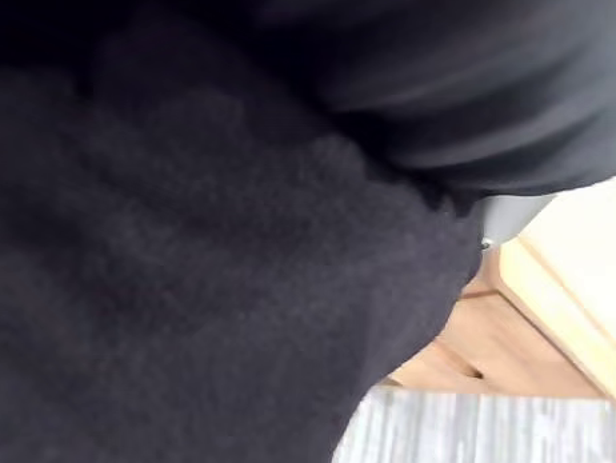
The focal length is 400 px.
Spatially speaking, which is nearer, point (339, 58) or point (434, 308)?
point (339, 58)

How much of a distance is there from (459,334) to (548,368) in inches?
6.51

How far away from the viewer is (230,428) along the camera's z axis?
0.211 ft

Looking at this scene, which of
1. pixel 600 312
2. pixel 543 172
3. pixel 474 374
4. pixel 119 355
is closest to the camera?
pixel 119 355

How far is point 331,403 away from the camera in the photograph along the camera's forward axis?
7.4cm

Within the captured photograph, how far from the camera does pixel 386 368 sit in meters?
0.09

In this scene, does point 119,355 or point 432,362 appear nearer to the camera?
point 119,355

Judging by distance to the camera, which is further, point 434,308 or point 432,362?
point 432,362

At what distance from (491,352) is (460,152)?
2.596 feet

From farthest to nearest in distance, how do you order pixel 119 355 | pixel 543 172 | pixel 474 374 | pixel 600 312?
pixel 474 374, pixel 600 312, pixel 543 172, pixel 119 355

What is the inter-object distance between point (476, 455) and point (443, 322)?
1.30 metres

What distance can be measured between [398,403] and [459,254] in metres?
1.01

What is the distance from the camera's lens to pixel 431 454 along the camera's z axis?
103.3 cm

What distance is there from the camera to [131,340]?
5.7cm

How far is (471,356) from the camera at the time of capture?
80.4cm

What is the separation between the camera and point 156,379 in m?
0.06

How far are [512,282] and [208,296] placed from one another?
56.2 cm

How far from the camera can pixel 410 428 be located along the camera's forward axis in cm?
100.5

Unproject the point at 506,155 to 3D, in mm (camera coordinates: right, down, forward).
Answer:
(34, -13, 74)

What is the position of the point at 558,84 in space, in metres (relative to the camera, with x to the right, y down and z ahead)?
(0.034, -0.020, 0.060)

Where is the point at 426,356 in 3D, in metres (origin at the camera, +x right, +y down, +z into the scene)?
(0.256, 0.277, 0.899)

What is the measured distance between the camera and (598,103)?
0.07 metres
